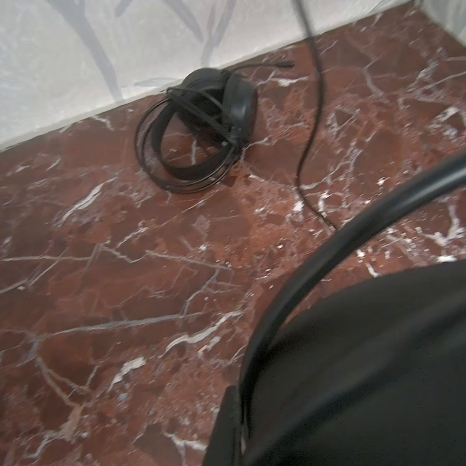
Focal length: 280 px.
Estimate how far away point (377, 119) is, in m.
0.55
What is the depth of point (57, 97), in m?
0.55
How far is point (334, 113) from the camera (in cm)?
56.1
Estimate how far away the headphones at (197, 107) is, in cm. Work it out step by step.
True size ≈ 16.2 cm
Edge pixels: (166, 89), (249, 137)
Apparent size = sqrt((249 - 166)^2 + (137 - 89)^2) = 96 px
Distance from the camera = focal length * true size / apparent size = 280 * 16.2 / 96 = 47.2 cm
